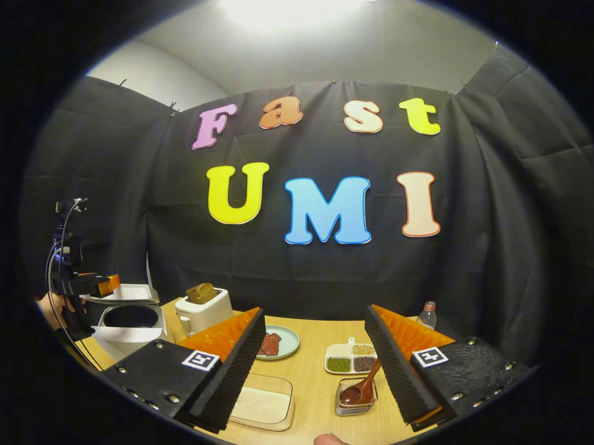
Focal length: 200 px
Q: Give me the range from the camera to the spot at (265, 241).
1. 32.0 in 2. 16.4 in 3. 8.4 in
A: 1
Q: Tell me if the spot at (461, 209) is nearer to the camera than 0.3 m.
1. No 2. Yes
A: 1
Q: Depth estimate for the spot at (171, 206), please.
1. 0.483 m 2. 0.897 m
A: 2
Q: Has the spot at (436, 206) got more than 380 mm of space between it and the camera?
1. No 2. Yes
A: 2
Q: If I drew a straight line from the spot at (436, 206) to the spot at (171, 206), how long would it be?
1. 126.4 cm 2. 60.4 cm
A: 1
